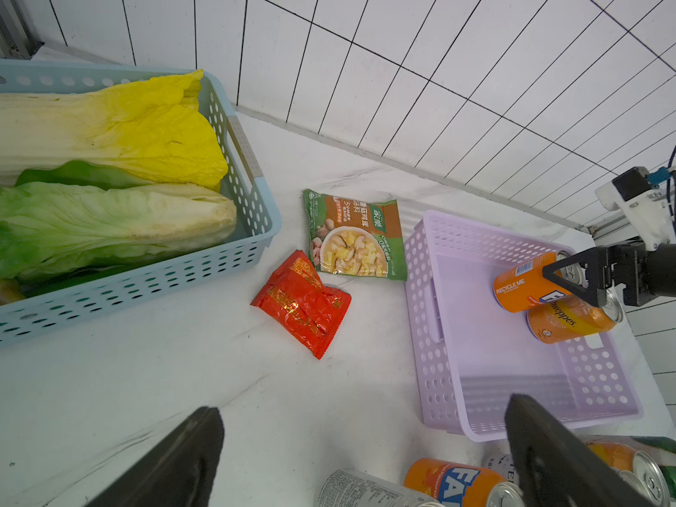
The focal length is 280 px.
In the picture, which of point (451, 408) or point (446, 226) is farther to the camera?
point (446, 226)

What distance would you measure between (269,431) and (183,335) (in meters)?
0.124

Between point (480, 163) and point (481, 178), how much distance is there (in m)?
0.045

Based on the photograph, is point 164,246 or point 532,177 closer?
point 164,246

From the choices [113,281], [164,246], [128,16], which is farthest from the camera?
[128,16]

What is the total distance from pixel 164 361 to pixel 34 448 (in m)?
0.094

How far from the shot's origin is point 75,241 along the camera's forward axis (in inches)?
8.39

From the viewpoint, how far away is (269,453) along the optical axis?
0.275 m

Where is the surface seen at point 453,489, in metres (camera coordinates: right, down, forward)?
(0.101, 0.193, 0.244)

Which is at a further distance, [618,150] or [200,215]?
[618,150]

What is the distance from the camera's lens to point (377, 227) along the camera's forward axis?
426mm

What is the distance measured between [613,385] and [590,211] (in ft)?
1.506

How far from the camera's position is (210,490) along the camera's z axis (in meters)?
0.086

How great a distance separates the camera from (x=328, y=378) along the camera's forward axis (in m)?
0.324

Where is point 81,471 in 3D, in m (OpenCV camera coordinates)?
(-0.199, 0.158, 0.226)

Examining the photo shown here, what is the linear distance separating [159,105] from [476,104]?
445 millimetres

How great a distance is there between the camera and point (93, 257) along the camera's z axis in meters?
0.240

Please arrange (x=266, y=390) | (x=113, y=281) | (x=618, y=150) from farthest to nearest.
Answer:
(x=618, y=150) → (x=266, y=390) → (x=113, y=281)

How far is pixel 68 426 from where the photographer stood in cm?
23.3

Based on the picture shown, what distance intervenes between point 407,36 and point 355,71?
3.12 inches

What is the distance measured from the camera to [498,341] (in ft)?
1.458

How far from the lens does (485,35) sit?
0.376 meters

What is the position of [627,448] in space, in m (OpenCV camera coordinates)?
(0.323, 0.203, 0.306)
